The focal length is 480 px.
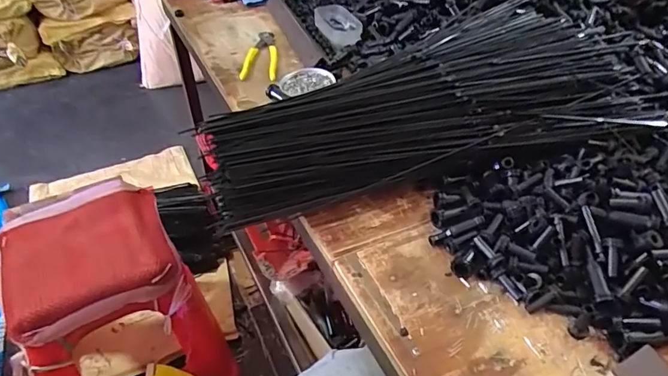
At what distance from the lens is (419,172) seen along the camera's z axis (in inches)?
23.00

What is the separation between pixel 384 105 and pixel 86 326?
0.64 m

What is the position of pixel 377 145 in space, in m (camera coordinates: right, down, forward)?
(0.053, -0.051, 0.579)

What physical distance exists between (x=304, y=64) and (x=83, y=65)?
1.69 meters

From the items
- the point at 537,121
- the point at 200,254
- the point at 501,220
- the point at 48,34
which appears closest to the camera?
the point at 501,220

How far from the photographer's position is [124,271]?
83.0 centimetres

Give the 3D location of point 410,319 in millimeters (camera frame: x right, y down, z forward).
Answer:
(77, 132, 479)

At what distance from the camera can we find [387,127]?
0.59m

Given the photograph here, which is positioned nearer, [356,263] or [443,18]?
[356,263]

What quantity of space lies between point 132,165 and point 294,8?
3.233ft

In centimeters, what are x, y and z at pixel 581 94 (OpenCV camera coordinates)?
(31.3, -11.8, 61.0)

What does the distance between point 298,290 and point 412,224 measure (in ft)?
1.94

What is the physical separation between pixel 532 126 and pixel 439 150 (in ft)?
0.39

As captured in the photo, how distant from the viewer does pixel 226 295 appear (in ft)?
4.29

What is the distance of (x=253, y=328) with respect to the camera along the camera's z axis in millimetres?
1299

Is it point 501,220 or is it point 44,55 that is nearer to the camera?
point 501,220

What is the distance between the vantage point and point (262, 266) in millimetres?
1004

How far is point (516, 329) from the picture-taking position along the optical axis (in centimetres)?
47.3

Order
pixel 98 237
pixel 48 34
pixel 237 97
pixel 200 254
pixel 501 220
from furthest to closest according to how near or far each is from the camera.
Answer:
pixel 48 34
pixel 200 254
pixel 98 237
pixel 237 97
pixel 501 220

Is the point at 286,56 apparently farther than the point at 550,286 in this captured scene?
Yes

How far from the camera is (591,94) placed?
61.2cm

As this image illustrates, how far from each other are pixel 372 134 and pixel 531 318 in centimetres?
26.8

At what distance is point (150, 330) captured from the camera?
4.020ft
